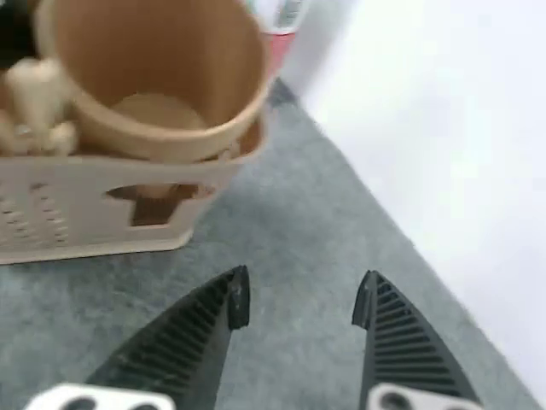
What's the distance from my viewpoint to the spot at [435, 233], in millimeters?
That's 361 millimeters.
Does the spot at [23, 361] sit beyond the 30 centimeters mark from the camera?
no
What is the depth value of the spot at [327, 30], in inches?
It's roughly 14.1 inches from the lens.
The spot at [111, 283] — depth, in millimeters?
The depth is 263 millimeters.
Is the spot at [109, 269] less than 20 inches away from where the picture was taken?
yes
